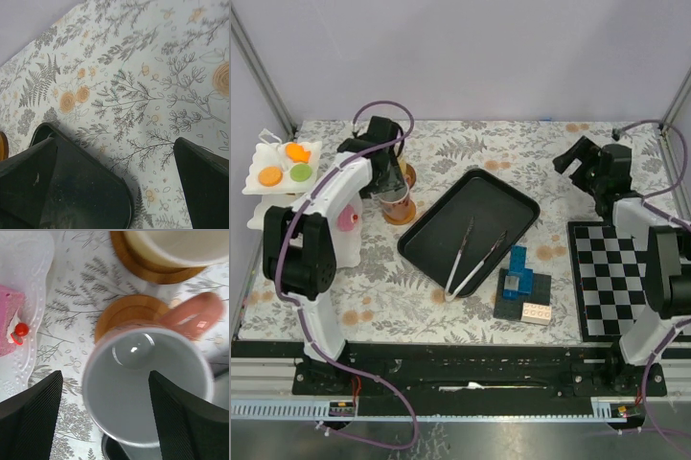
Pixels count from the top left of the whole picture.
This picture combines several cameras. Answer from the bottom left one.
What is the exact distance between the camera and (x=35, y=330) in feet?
0.725

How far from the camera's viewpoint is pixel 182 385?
0.159m

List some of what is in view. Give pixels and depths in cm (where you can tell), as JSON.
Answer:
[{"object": "yellow mug", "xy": [195, 239]}, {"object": "cake plate", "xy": [19, 250], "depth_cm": 20.6}, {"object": "brown coaster", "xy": [125, 314], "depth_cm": 23.0}, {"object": "pinkish patterned mug", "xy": [122, 399], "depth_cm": 16.9}]

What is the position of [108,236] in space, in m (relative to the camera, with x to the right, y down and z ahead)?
(-0.006, -0.105, 0.213)

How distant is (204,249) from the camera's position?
13.5 centimetres

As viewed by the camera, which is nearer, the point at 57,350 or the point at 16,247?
the point at 16,247

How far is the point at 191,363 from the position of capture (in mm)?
144

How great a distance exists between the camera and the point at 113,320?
9.17 inches

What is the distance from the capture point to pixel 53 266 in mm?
221

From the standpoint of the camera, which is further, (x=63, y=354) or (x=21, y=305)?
(x=63, y=354)

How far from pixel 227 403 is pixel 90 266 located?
22.1 cm

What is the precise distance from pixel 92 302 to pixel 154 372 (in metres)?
0.119

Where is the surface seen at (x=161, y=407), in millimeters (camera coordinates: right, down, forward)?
(25, 33, 118)

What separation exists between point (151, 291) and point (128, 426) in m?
0.137

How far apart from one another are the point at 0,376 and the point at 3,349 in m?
0.052

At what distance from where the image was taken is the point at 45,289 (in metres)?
0.209

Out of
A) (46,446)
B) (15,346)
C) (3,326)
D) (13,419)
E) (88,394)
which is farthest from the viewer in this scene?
(15,346)

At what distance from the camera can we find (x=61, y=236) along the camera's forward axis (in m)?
0.213
